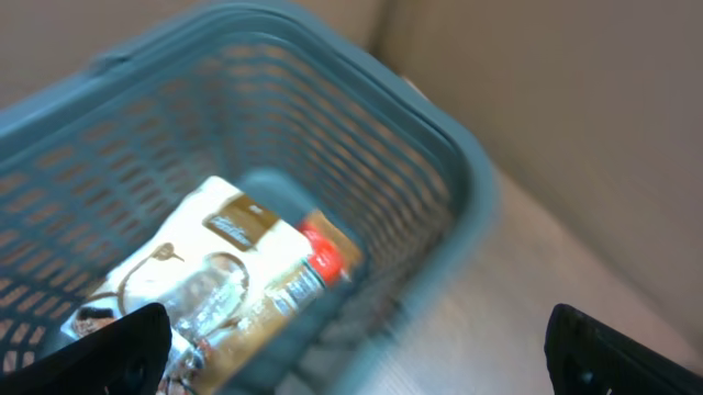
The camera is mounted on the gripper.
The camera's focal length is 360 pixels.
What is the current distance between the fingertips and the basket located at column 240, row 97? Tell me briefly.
It's 14.0 inches.
